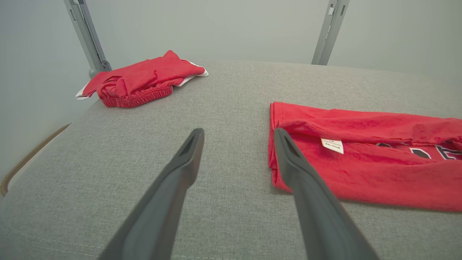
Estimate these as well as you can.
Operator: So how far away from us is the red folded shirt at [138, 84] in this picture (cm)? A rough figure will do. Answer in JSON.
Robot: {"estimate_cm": 29}
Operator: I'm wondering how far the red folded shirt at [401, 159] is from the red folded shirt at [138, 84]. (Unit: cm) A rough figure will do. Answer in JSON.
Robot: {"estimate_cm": 39}
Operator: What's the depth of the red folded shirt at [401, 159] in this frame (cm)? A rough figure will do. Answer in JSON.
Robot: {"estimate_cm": 21}
